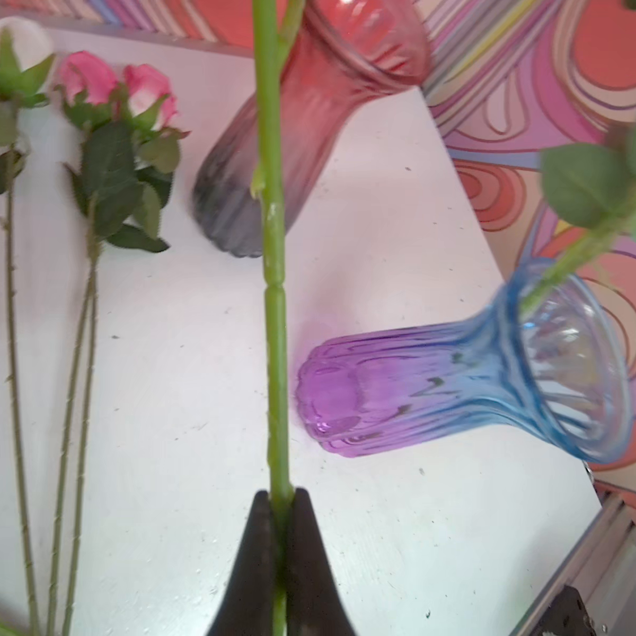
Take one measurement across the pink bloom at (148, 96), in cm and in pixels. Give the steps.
Physical size ≈ 4.0 cm
Endpoints: (129, 99), (172, 94)
Size in the image = √((172 - 129)² + (99 - 94)²) = 43 px
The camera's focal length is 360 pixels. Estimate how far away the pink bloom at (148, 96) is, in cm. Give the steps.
Depth = focal length × physical size / size in the image = 360 × 4.0 / 43 = 33.5 cm
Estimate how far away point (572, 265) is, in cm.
17.6
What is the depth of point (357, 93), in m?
0.204
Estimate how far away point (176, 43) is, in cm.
43.0
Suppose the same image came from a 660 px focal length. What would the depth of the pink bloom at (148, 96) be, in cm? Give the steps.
Depth = focal length × physical size / size in the image = 660 × 4.0 / 43 = 61.4 cm
